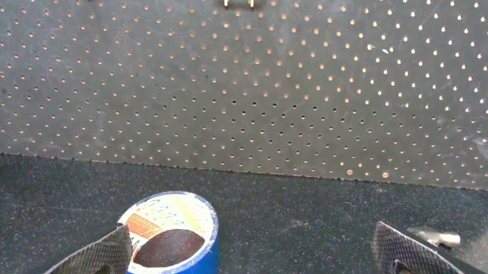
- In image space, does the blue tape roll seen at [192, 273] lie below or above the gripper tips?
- Below
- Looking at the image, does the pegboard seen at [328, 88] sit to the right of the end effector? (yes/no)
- Yes
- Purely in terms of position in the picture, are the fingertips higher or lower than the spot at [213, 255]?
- Higher
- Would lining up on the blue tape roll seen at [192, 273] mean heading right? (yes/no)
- No
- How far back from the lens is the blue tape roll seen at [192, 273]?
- 0.198 meters
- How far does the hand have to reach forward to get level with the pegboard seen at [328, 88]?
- 0.245 meters
